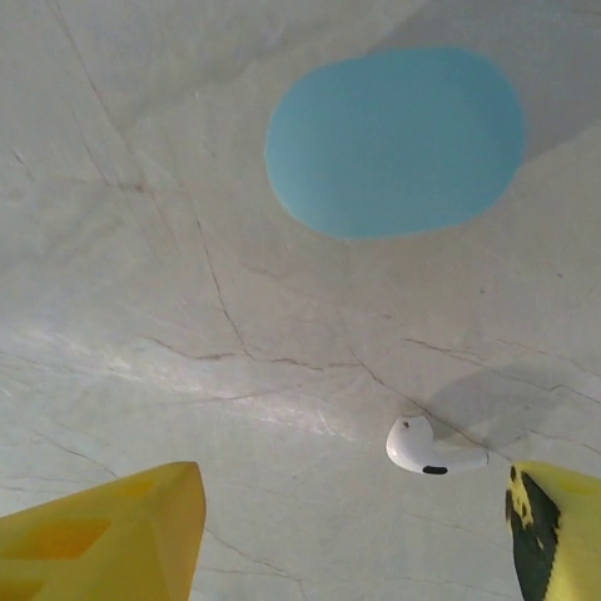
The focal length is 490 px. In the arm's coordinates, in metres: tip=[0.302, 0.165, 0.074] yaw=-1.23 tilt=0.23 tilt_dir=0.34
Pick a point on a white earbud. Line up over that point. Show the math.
White earbud: pixel (411, 445)
Spot straight below the gripper: (352, 370)
Gap right in the picture ≈ 0.018 m
Gap up in the picture ≈ -0.020 m
Picture right, in the arm's axes = (cos(yaw), sin(yaw)) = (cos(-1.23), sin(-1.23)) = (0.334, -0.942)
Picture up, in the arm's axes = (-sin(yaw), cos(yaw)) = (0.942, 0.334)
Move = gap right × picture right + gap up × picture up = 0.018 × (0.334, -0.942) + (-0.020) × (0.942, 0.334) = (-0.013, -0.024) m
New position = tip + move = (0.302, 0.165) + (-0.013, -0.024) = (0.289, 0.141) m
Distance to move = √((-0.013)² + (-0.024)²) = 0.027 m
Lined up to begin with (within 0.02 m)? 0.027 ≥ 0.02, so no
